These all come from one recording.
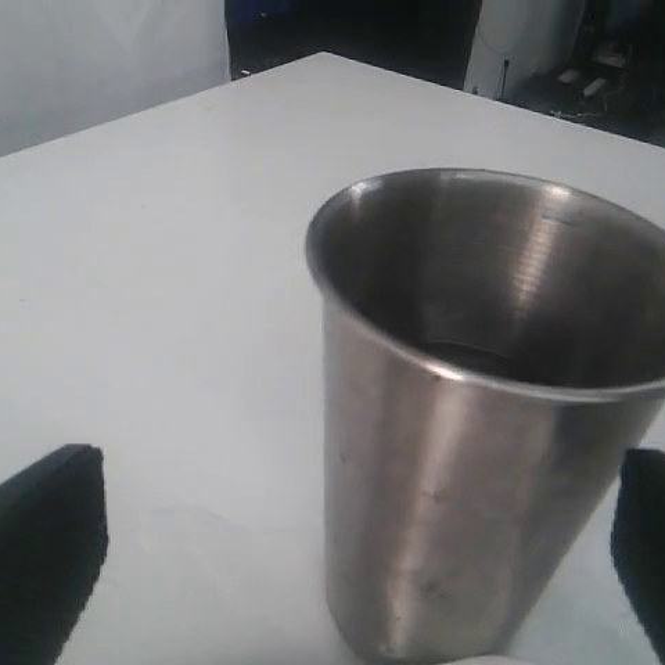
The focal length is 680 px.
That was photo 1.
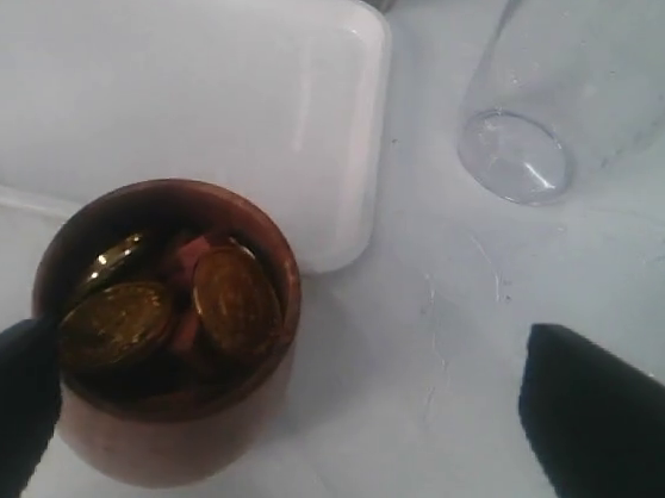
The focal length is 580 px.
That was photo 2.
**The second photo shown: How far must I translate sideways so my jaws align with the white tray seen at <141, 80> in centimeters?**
left 7.0cm

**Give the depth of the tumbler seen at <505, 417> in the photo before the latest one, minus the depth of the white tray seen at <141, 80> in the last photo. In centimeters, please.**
-17.1cm

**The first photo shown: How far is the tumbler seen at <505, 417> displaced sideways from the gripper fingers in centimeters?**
right 2.4cm

